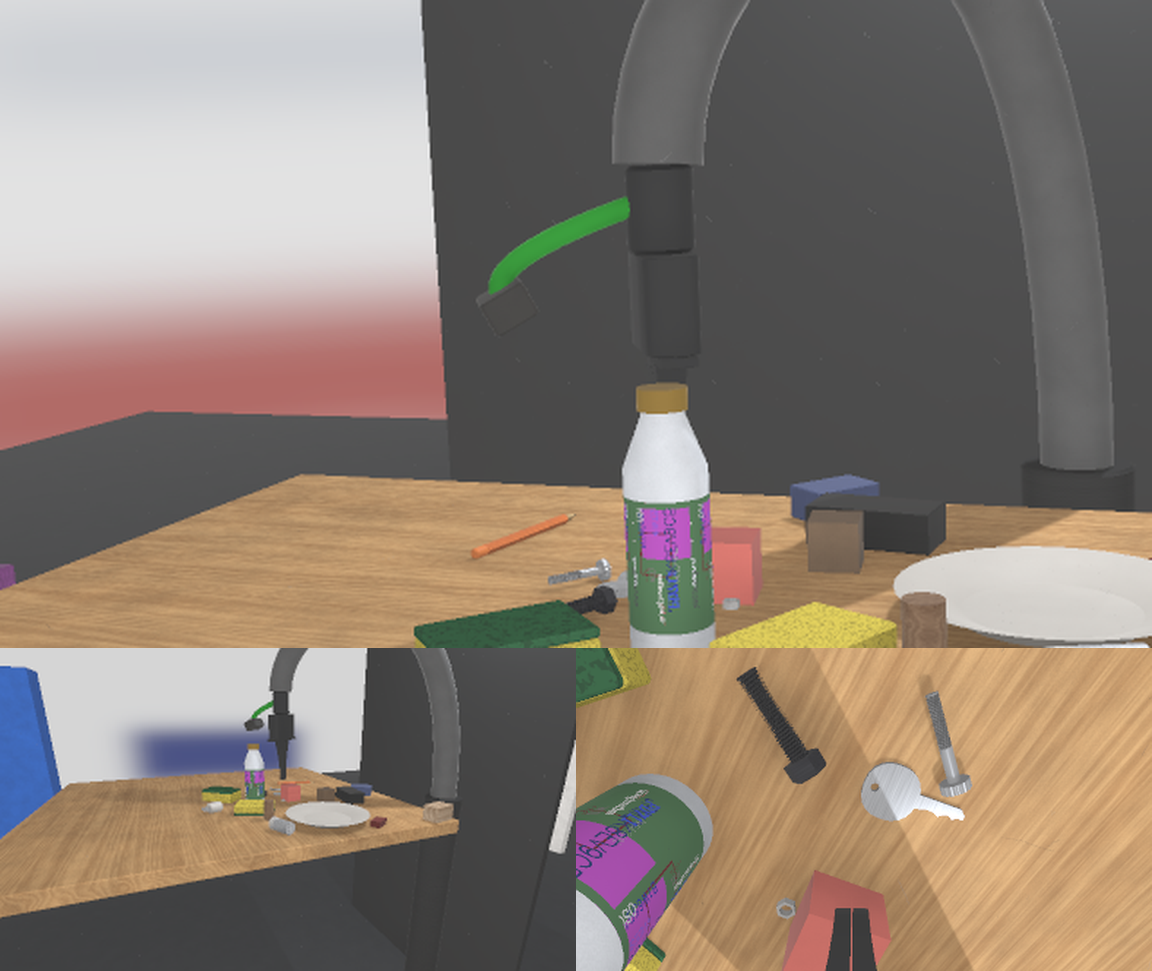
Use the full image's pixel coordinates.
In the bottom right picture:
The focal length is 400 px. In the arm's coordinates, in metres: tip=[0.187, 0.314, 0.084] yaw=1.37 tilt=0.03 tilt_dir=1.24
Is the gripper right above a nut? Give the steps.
Nut: at (783, 911)
Spot straight below the gripper: (849, 859)
Error right in the image: about -0.037 m
Error up in the image: about -0.031 m
Image right, in the arm's axes = (cos(yaw), sin(yaw)) = (cos(1.37), sin(1.37)) = (0.199, 0.980)
Image up, in the arm's axes = (-sin(yaw), cos(yaw)) = (-0.980, 0.199)
Move = error right * image right + error up * image up = -0.037 * (0.199, 0.980) + (-0.031) * (-0.980, 0.199) = (0.023, -0.042) m
Goal = tip + move = (0.187, 0.314) + (0.023, -0.042) = (0.210, 0.272) m
Distance to move = sqrt(0.023^2 + (-0.042)^2) = 0.048 m
Lined up (within 0.02 m)? 0.048 >= 0.02, so no
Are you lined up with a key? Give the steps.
Key: at (899, 795)
Spot straight below the gripper: (849, 859)
Error right in the image: about 0.024 m
Error up in the image: about 0.037 m
Image right, in the arm's axes = (cos(yaw), sin(yaw)) = (cos(1.37), sin(1.37)) = (0.199, 0.980)
Image up, in the arm's axes = (-sin(yaw), cos(yaw)) = (-0.980, 0.199)
Move = error right * image right + error up * image up = 0.024 * (0.199, 0.980) + 0.037 * (-0.980, 0.199) = (-0.031, 0.031) m
Goal = tip + move = (0.187, 0.314) + (-0.031, 0.031) = (0.156, 0.345) m
Distance to move = sqrt((-0.031)^2 + 0.031^2) = 0.044 m
Lined up (within 0.02 m)? 0.044 >= 0.02, so no
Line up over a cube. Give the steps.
Cube: at (820, 925)
Spot straight below the gripper: (849, 859)
Error right in the image: about -0.014 m
Error up in the image: about -0.013 m
Image right, in the arm's axes = (cos(yaw), sin(yaw)) = (cos(1.37), sin(1.37)) = (0.199, 0.980)
Image up, in the arm's axes = (-sin(yaw), cos(yaw)) = (-0.980, 0.199)
Move = error right * image right + error up * image up = -0.014 * (0.199, 0.980) + (-0.013) * (-0.980, 0.199) = (0.010, -0.016) m
Goal = tip + move = (0.187, 0.314) + (0.010, -0.016) = (0.197, 0.298) m
Distance to move = sqrt(0.010^2 + (-0.016)^2) = 0.019 m
Lined up before the move (within 0.02 m)? 0.019 < 0.02, so yes
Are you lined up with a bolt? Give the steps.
Bolt: at (952, 779)
Spot straight below the gripper: (849, 859)
Error right in the image: about 0.046 m
Error up in the image: about 0.046 m
Image right, in the arm's axes = (cos(yaw), sin(yaw)) = (cos(1.37), sin(1.37)) = (0.199, 0.980)
Image up, in the arm's axes = (-sin(yaw), cos(yaw)) = (-0.980, 0.199)
Move = error right * image right + error up * image up = 0.046 * (0.199, 0.980) + 0.046 * (-0.980, 0.199) = (-0.036, 0.054) m
Goal = tip + move = (0.187, 0.314) + (-0.036, 0.054) = (0.151, 0.368) m
Distance to move = sqrt((-0.036)^2 + 0.054^2) = 0.065 m
Lined up (within 0.02 m)? 0.065 >= 0.02, so no
